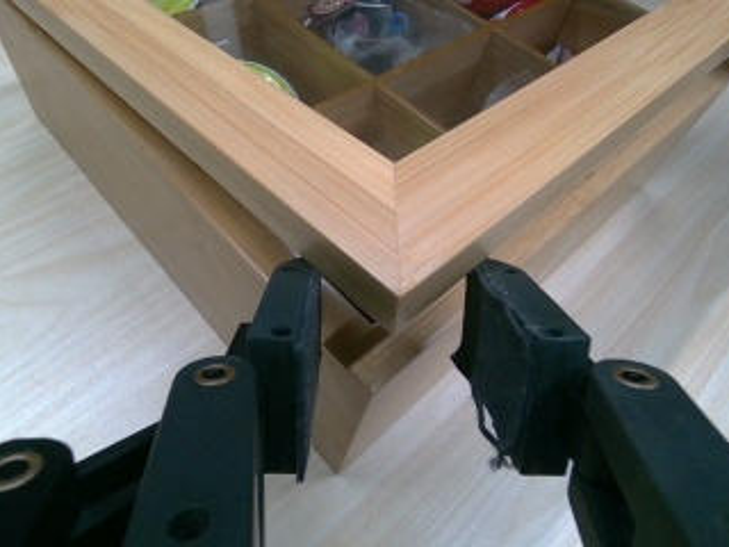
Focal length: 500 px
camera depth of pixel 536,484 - 17 cm
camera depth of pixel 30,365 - 17 cm
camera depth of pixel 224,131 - 10 cm
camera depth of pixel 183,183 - 12 cm
